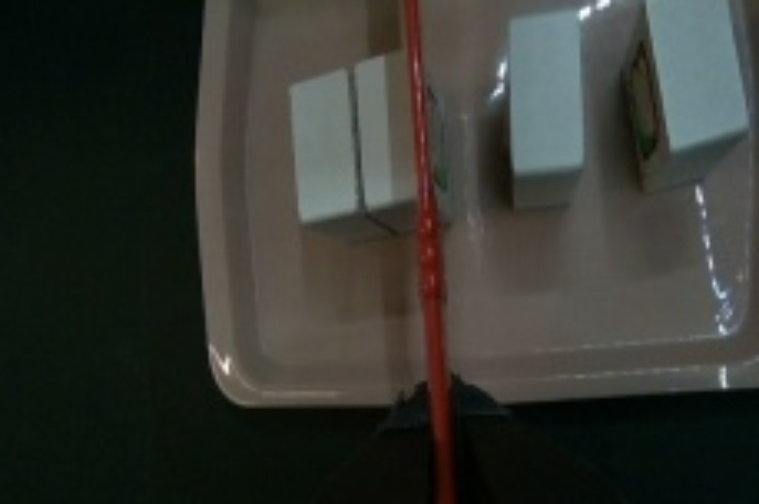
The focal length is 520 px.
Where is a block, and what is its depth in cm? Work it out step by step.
Position in the image: (684, 81)
Opposite edges: (629, 90), (740, 71)
Apparent size = √((740 − 629)² + (90 − 71)²) = 113 px
True size ≈ 3.5 cm
Depth = focal length × true size ÷ apparent size = 520 × 3.5 ÷ 113 = 16.1 cm
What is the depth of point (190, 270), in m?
0.226
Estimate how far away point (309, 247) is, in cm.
21.3
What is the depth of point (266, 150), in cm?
22.0
